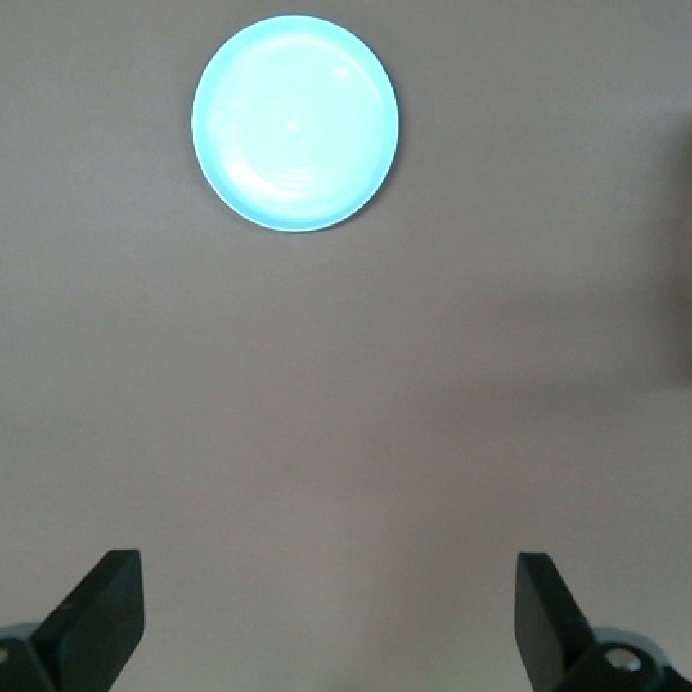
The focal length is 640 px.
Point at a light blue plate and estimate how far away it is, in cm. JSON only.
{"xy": [295, 116], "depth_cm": 56.9}
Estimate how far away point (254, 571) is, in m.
0.665
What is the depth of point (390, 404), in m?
0.625
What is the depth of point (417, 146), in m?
0.578
